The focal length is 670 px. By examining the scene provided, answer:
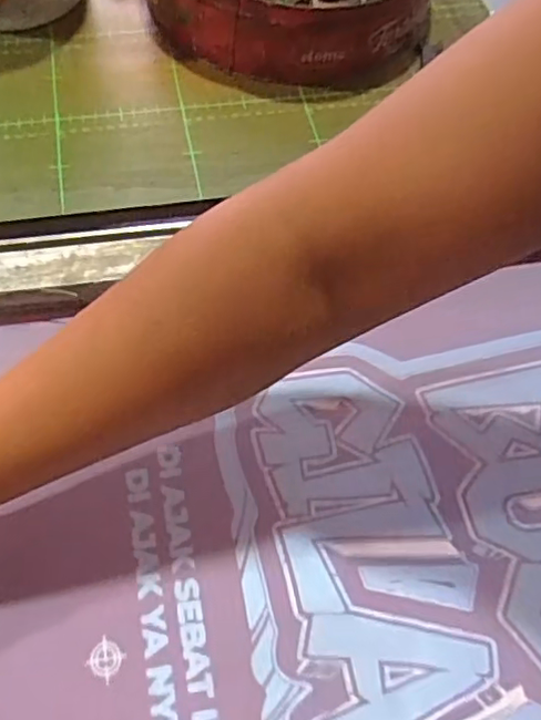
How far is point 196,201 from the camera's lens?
0.485 meters

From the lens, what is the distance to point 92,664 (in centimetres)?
34.7

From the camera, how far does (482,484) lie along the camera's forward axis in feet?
1.348

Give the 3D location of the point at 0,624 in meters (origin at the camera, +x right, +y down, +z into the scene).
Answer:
(-0.139, 0.133, 0.348)

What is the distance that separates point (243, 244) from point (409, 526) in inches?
8.13

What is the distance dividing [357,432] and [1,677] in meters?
0.230

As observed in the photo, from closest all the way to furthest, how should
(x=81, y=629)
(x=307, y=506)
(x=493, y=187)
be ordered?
(x=493, y=187) < (x=81, y=629) < (x=307, y=506)

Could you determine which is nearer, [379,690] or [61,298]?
[379,690]

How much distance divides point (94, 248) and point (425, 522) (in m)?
0.257

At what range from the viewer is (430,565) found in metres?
0.389

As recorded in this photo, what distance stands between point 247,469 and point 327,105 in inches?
12.32

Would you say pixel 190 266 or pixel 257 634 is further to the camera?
pixel 257 634

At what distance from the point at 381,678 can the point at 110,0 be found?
1.872 feet

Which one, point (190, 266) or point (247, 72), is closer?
point (190, 266)

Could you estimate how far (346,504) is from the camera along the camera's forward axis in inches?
15.65

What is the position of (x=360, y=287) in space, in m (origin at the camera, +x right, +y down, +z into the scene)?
(0.036, -0.031, 0.280)

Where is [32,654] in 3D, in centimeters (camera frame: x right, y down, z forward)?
(-12.1, 14.6, 34.6)

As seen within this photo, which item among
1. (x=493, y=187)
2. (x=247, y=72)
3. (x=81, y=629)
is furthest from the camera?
(x=247, y=72)

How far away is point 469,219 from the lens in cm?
26.8

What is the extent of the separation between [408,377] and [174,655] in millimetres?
210

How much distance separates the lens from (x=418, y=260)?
0.904 ft

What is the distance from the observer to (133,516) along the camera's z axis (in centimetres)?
37.8

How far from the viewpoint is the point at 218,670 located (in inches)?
13.94
